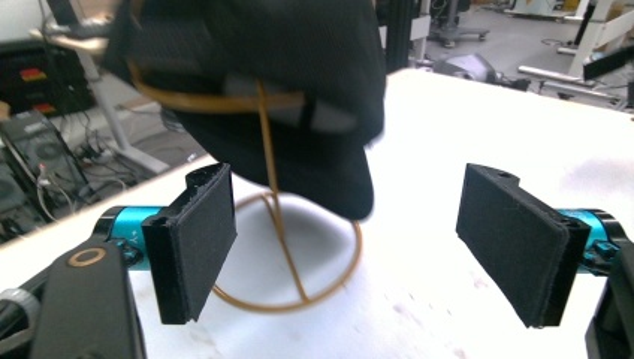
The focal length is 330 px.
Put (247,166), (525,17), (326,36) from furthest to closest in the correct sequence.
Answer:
(525,17), (247,166), (326,36)

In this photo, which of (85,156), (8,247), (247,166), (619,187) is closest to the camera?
(247,166)

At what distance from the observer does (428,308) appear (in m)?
0.260

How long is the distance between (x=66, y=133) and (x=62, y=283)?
2.329 meters

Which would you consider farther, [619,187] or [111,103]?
[111,103]

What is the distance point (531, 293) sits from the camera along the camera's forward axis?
0.075 m

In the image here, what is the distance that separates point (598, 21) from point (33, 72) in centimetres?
367.0

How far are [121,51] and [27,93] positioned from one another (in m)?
2.580

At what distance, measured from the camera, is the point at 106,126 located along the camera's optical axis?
1.921m

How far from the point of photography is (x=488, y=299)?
0.264 m

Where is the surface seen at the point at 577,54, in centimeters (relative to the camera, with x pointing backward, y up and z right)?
(-228.1, 88.7, 184.7)

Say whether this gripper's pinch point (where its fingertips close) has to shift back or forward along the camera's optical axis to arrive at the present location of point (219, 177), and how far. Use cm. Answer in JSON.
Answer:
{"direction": "back", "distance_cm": 2.0}

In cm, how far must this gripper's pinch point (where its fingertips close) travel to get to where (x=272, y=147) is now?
16.3

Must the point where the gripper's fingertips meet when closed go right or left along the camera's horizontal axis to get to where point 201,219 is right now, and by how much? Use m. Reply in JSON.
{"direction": "left", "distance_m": 0.038}

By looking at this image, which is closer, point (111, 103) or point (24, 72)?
point (111, 103)

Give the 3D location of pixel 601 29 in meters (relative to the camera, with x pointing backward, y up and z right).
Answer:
(-2.146, 1.001, 1.892)

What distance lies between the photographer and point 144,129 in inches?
78.15

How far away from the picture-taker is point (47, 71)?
2050 millimetres

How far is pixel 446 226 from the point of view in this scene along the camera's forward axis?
1.097ft

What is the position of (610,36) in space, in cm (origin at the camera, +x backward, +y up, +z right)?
(-231.8, 102.7, 210.7)

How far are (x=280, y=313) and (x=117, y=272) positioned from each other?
224 millimetres

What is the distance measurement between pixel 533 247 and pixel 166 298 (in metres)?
0.084

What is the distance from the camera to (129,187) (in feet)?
4.760

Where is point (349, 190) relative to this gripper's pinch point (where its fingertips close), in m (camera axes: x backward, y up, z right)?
(-0.165, -0.002, 0.018)

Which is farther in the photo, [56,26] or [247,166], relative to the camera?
[56,26]

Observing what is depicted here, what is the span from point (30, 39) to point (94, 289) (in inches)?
107.45

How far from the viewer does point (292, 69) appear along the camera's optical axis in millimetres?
179
